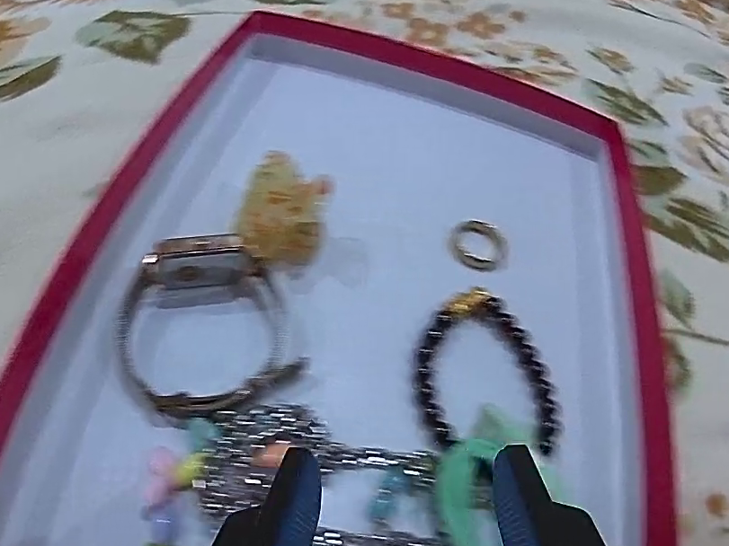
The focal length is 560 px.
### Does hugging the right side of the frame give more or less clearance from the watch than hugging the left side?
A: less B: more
B

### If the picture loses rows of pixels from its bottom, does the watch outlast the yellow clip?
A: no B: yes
A

